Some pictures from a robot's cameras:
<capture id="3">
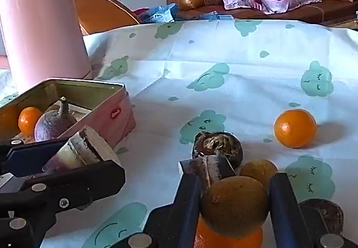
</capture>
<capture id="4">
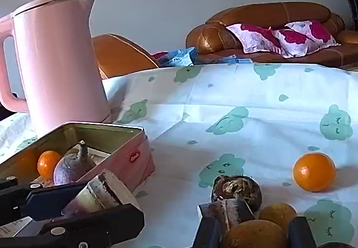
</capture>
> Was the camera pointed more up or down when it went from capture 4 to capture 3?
down
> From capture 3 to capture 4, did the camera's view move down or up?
up
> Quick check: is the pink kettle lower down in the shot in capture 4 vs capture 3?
yes
